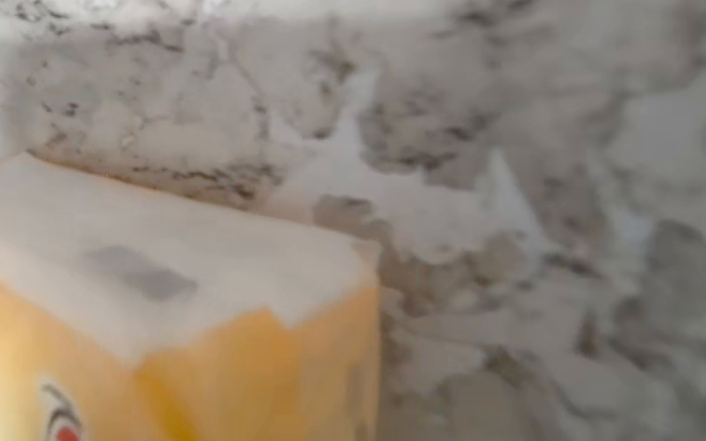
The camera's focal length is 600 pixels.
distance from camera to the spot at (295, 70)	9.2 centimeters
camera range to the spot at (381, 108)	8.9 centimeters
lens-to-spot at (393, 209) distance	9.2 centimeters
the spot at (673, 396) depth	8.5 centimeters
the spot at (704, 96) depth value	7.5 centimeters
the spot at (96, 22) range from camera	10.5 centimeters
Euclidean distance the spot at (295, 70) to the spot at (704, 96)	4.7 centimeters
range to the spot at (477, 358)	9.4 centimeters
